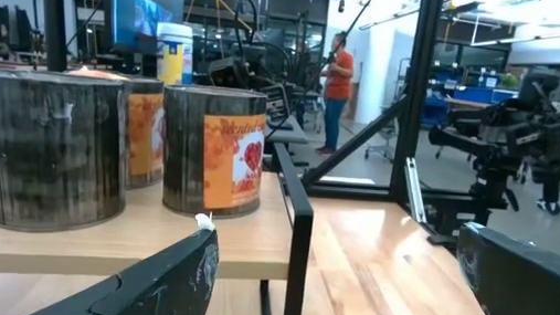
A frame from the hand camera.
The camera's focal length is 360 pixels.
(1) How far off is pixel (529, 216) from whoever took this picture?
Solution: 320.7 cm
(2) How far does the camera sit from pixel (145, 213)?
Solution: 25.4 cm
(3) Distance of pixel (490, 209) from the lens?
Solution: 81.3 cm
